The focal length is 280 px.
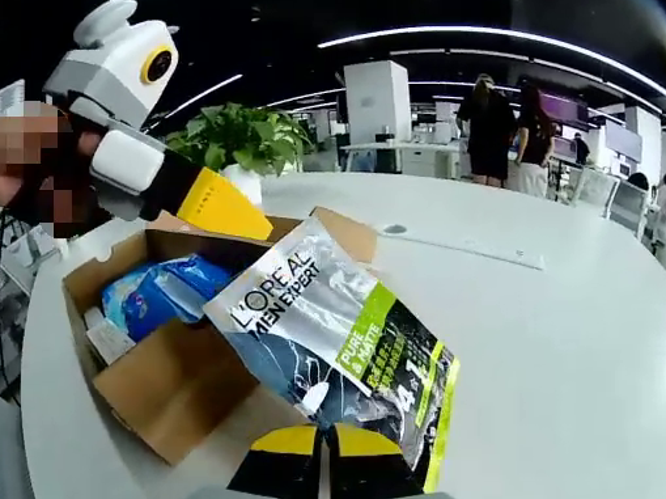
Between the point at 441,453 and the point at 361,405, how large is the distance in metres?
0.067

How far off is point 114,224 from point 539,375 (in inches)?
59.11

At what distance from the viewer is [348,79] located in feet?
16.354

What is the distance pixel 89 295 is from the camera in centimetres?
26.8

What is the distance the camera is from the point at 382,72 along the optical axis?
470.4 cm

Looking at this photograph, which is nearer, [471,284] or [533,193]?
[471,284]

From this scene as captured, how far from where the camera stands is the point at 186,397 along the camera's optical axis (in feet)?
0.423

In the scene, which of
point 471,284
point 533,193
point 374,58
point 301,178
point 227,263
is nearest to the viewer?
point 227,263

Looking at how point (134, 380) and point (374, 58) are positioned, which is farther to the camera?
point (374, 58)

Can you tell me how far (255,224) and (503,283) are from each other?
29.3 centimetres

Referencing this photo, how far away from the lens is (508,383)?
16.2cm

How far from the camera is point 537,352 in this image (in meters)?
0.183

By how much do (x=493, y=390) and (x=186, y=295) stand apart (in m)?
0.246

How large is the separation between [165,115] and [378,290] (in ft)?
23.798

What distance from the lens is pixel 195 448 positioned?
0.133 meters

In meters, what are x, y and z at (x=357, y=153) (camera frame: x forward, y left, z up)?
(4.159, -0.391, 1.510)

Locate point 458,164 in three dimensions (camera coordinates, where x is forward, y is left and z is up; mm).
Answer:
(2969, -1485, 1061)

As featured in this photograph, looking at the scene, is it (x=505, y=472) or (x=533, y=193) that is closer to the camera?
(x=505, y=472)

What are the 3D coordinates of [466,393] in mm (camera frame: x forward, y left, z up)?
(162, -98, -99)

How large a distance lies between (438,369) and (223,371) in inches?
5.43

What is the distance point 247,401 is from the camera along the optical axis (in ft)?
0.568

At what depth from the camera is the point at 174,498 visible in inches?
3.76

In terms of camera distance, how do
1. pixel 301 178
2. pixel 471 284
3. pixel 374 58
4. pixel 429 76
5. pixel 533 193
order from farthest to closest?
pixel 429 76 > pixel 374 58 > pixel 533 193 > pixel 301 178 > pixel 471 284
